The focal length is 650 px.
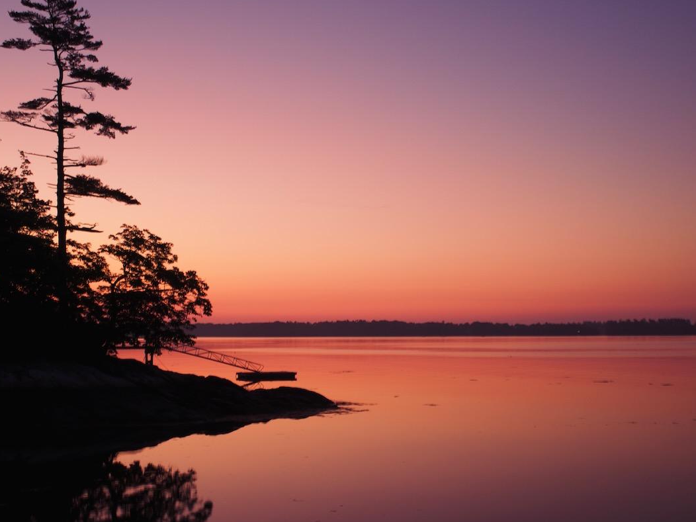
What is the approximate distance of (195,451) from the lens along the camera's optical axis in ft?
96.4

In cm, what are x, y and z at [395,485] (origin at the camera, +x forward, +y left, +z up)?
(2278, -172, -807)

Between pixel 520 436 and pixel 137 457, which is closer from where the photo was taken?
pixel 137 457

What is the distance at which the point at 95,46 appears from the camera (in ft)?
133

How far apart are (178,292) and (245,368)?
2033cm

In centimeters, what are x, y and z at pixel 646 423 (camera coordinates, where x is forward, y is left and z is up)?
(3711, -1748, -953)

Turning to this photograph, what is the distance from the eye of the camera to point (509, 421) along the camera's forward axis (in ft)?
128

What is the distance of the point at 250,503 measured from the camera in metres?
20.4

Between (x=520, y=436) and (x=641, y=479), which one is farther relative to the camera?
(x=520, y=436)

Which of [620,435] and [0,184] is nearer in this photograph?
[620,435]

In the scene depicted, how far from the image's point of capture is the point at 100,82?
4073 cm

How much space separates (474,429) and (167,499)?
20004 millimetres

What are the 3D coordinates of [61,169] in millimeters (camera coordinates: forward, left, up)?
(40563, 17560, 5568)

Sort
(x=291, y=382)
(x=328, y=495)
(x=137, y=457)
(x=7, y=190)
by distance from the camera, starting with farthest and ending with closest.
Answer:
(x=291, y=382), (x=7, y=190), (x=137, y=457), (x=328, y=495)

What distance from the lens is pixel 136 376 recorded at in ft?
130

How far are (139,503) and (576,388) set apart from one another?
159 ft

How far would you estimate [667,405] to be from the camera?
45200mm

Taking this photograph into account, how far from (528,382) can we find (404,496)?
163 feet

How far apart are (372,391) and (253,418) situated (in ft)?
68.9

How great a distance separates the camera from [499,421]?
127 ft

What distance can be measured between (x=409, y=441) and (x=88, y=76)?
28.9 metres

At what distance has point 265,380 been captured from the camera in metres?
74.4

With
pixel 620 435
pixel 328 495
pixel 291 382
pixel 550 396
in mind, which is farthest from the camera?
pixel 291 382
